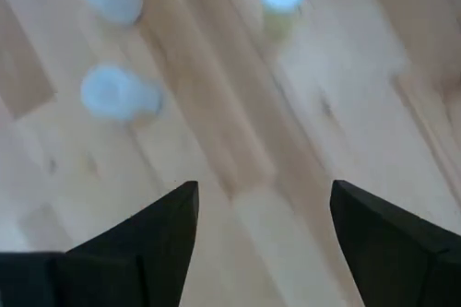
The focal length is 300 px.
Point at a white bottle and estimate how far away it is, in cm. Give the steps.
Position in the image: (119, 99)
Edges: (117, 120), (126, 69)
Size in pixels = √((126 - 117)² + (120 - 69)²) = 52 px
Actual size ≈ 3.4 cm
Distance = focal length × actual size / size in pixels = 300 × 3.4 / 52 = 19.6 cm
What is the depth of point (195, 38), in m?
0.241
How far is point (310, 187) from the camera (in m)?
0.238
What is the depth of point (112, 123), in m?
0.249
